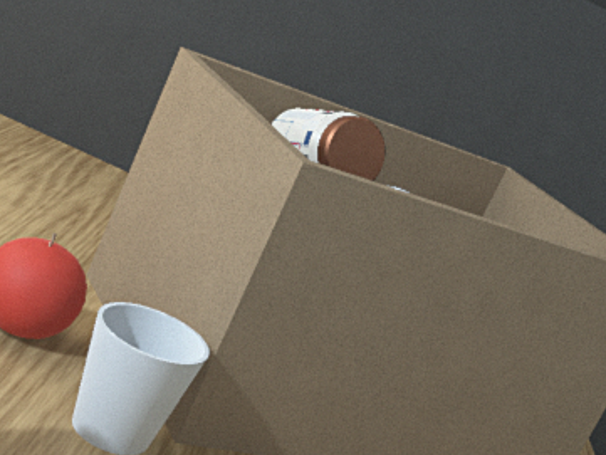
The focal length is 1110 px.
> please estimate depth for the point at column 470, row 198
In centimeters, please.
111.5 cm
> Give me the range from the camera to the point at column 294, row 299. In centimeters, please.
76.7 cm
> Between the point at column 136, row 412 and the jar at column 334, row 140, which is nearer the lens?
The point at column 136, row 412
